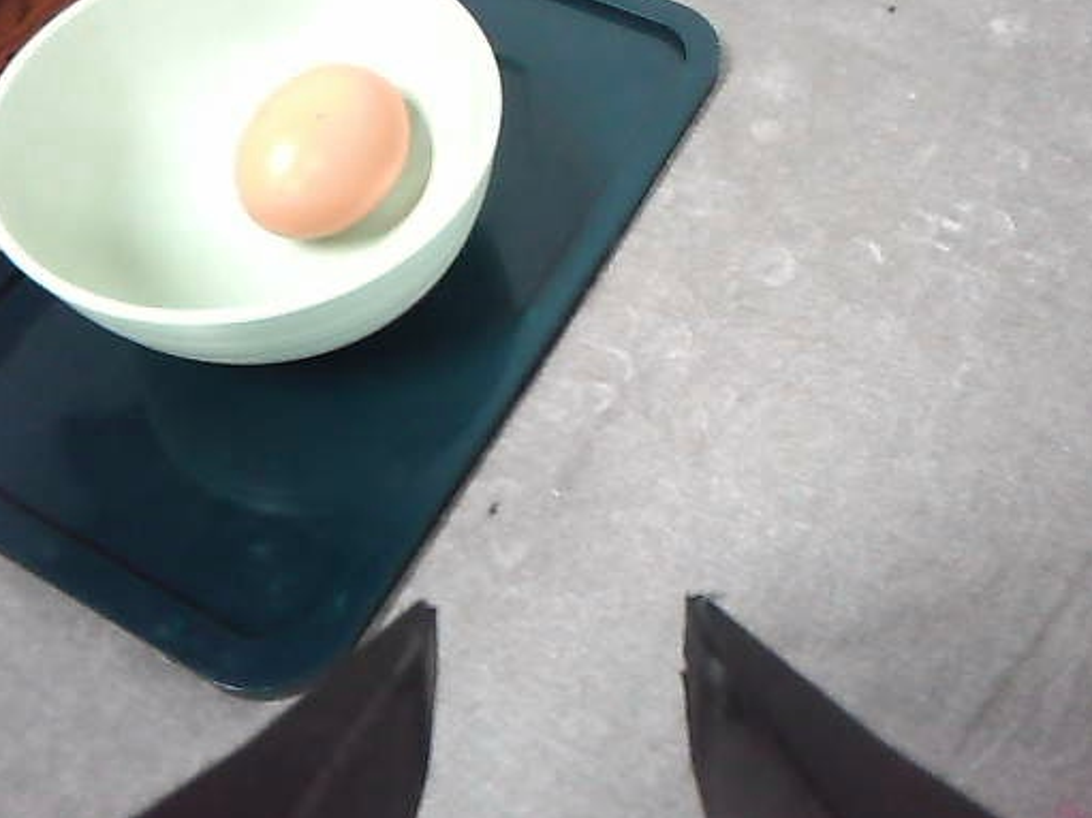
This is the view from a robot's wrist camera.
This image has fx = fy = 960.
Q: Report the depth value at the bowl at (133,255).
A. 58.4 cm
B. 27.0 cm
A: B
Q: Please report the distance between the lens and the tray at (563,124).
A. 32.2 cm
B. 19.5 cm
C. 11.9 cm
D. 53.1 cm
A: A
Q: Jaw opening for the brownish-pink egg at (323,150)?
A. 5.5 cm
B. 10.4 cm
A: A
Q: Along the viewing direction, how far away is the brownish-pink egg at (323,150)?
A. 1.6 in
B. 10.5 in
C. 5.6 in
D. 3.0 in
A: B
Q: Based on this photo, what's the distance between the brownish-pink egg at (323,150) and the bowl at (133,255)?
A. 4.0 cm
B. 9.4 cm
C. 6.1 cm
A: C
